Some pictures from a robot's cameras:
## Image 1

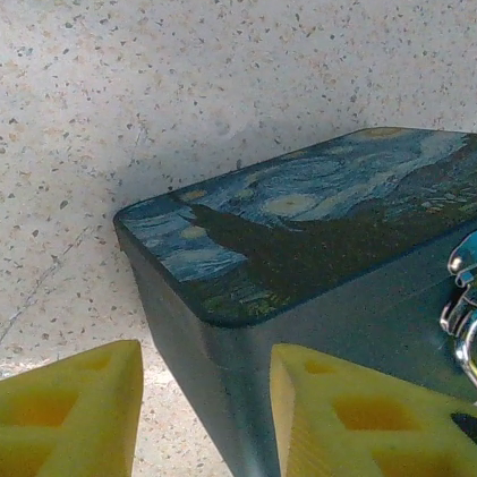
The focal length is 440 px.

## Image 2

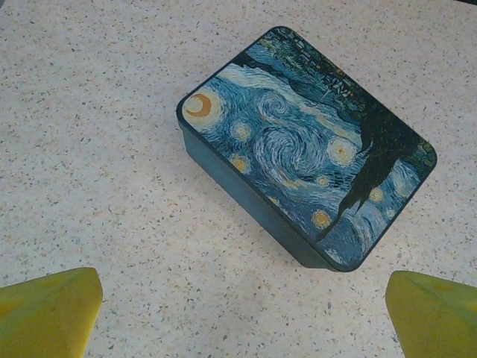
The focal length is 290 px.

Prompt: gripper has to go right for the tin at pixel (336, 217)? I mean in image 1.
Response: yep

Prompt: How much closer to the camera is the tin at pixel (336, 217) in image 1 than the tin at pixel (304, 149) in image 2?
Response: 5.8cm

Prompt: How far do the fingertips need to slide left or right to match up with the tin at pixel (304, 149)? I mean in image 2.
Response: 4.6cm right

